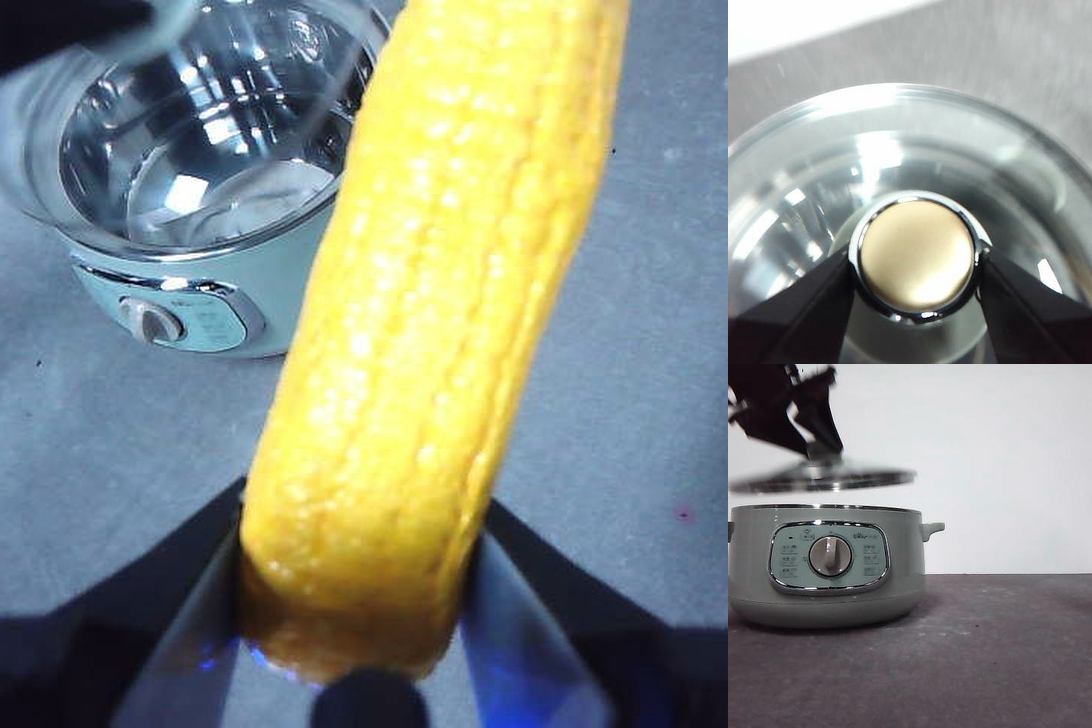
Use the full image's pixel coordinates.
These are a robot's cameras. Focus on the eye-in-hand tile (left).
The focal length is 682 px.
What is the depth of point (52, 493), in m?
0.47
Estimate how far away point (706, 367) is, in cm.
43.1
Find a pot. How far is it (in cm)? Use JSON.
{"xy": [275, 311], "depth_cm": 41.4}
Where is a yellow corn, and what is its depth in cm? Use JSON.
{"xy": [448, 303], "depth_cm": 9.5}
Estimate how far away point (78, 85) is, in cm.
45.7
